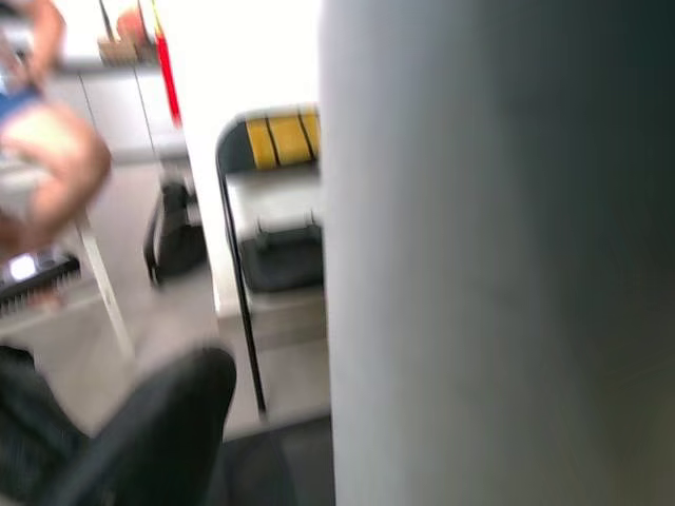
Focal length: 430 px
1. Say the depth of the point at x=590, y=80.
6 centimetres, roughly.
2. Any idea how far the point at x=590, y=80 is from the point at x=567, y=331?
Roughly 4 centimetres in a straight line.
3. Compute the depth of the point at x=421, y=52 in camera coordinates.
Approximately 7 centimetres.
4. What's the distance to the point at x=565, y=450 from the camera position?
That's 7 centimetres.
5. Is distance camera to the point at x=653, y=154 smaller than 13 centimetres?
Yep.
